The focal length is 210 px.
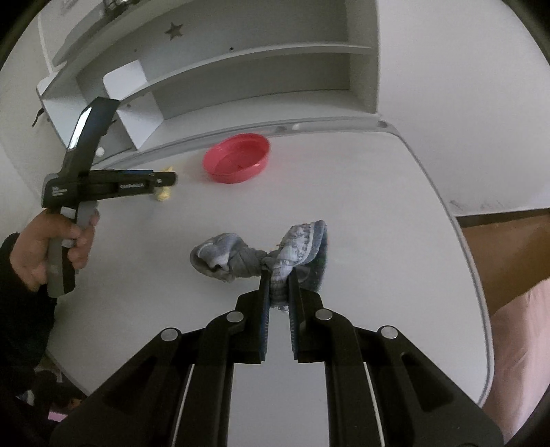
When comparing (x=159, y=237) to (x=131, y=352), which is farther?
(x=159, y=237)

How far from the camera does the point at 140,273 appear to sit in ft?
0.60

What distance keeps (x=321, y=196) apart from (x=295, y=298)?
139 millimetres

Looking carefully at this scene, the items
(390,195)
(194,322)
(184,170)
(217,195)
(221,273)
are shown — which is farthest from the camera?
(184,170)

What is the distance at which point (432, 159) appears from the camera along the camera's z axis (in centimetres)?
56.9

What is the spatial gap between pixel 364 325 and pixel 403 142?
253 mm

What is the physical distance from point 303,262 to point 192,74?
336mm

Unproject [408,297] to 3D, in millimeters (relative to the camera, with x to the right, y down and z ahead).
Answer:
(102, 57, 130)

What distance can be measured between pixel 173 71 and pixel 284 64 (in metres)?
0.25

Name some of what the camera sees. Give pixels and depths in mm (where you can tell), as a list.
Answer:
- wooden floor [508, 247]
- red lid [237, 158]: 261 mm

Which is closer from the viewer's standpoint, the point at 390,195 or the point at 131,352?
the point at 131,352

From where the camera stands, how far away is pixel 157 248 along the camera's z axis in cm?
19.9

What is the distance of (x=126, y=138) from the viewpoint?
0.36 meters

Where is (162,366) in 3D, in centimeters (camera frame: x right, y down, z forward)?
(-3.5, 4.5, 4.8)

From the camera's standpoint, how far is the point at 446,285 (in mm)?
126

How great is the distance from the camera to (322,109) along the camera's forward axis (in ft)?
1.09

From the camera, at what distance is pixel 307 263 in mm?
113

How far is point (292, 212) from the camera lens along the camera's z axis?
0.20m
